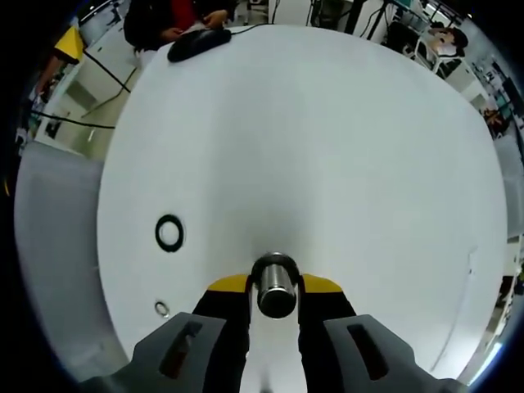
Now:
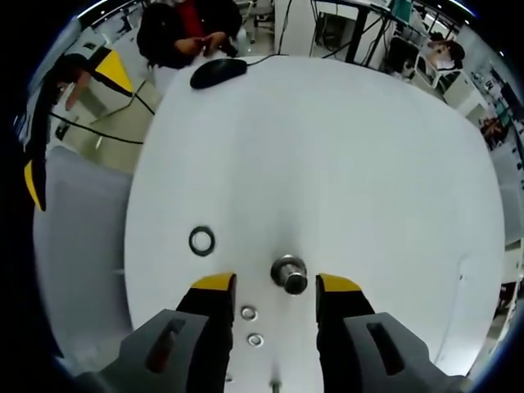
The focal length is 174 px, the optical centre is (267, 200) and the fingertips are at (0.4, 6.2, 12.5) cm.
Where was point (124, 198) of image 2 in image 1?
[96, 188]
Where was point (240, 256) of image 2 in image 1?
[217, 253]
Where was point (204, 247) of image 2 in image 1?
[172, 240]
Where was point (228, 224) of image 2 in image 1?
[203, 215]
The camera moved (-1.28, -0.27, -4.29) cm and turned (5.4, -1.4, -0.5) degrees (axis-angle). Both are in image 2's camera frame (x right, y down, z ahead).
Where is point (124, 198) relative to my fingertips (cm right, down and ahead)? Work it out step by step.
Match in image 1: (96, 188)
Lens distortion: too large to triangulate
Depth by eye ≈ 20.7 cm
Right of the camera ≈ -22.6 cm
Down from the camera ≈ -0.3 cm
From the fingertips = (right, down, depth) - fingertips = (-22.6, -0.3, 20.7) - (0.4, 6.2, 12.5) = (-23.0, -6.5, 8.2) cm
Would the fingertips close on that exact spot? no
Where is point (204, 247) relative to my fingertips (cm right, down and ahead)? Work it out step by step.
Match in image 1: (172, 240)
Lens distortion: too large to triangulate
Depth by eye ≈ 18.1 cm
Right of the camera ≈ -7.1 cm
Down from the camera ≈ 5.2 cm
From the fingertips = (right, down, depth) - fingertips = (-7.1, 5.2, 18.1) - (0.4, 6.2, 12.5) = (-7.5, -1.0, 5.6) cm
Would the fingertips close on that exact spot? no
